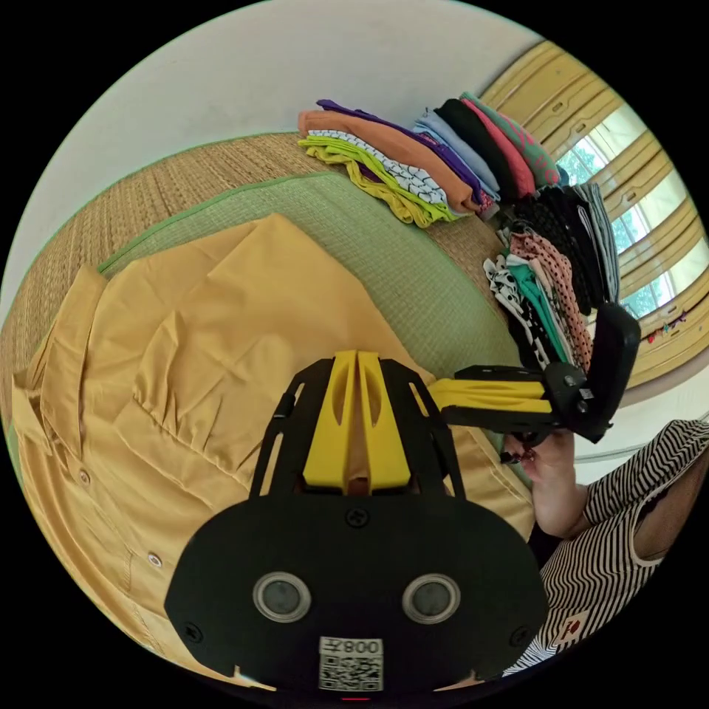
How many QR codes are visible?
There is one QR code.
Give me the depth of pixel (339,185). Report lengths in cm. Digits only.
32.7
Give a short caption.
A person uses hand-held grippers near a yellow shirt spread out on a mat, with piles of folded clothes behind it.
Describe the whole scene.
A yellow buttoned garment lies spread on a green and tan woven mat, with folded clothes in many colours stacked at the back. Black and yellow grippers are in the foreground, and a person in a striped top is at the right. A pale wall and a yellowish slatted structure with bright gaps are in the background.
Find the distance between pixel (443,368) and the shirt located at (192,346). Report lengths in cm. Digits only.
30.2
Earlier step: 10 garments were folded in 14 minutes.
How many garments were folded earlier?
10 garments
